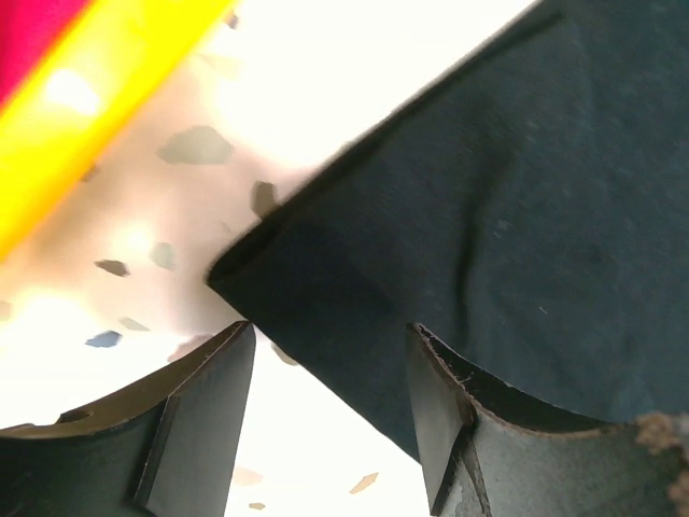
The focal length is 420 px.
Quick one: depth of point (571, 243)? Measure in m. 0.175 meters
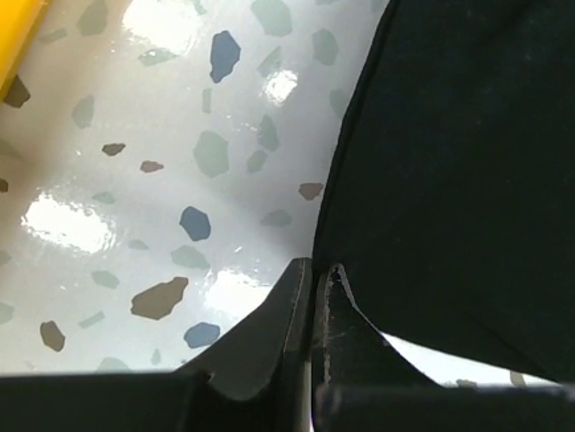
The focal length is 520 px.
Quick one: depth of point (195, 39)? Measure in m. 0.218 meters
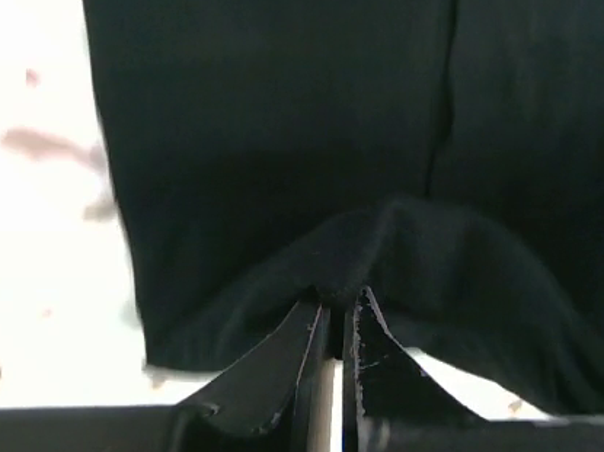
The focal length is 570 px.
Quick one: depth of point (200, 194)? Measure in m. 0.204 meters
